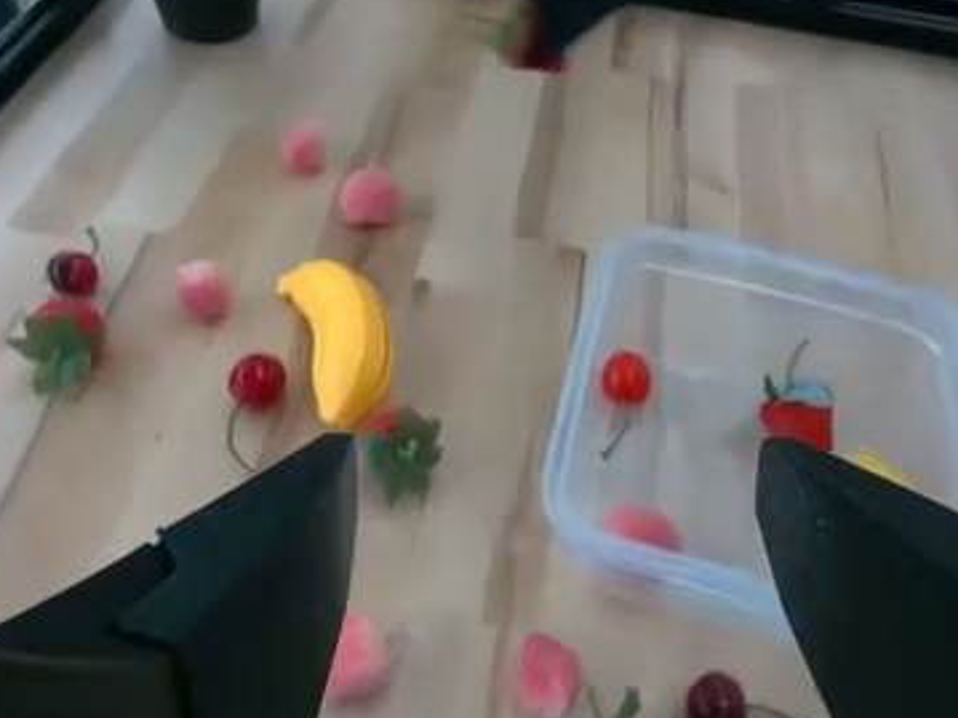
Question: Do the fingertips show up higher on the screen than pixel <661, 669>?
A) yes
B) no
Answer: A) yes

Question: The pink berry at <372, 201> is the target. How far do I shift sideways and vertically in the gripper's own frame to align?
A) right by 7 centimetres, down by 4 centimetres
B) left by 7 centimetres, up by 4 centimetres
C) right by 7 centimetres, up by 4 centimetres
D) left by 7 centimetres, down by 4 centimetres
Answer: D) left by 7 centimetres, down by 4 centimetres

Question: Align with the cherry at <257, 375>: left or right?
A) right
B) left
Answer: B) left

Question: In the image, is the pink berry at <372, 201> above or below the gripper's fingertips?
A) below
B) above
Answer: B) above

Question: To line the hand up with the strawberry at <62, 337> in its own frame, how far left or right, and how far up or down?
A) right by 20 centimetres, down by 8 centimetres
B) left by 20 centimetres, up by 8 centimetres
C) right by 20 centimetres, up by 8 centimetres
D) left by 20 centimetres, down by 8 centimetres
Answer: D) left by 20 centimetres, down by 8 centimetres

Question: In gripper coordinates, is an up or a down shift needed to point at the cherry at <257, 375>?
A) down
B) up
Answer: A) down

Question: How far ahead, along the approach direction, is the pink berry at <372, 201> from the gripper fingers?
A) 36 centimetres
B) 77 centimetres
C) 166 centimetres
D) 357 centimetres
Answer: A) 36 centimetres

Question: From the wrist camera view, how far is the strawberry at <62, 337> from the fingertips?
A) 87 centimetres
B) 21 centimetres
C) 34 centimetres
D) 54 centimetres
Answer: C) 34 centimetres

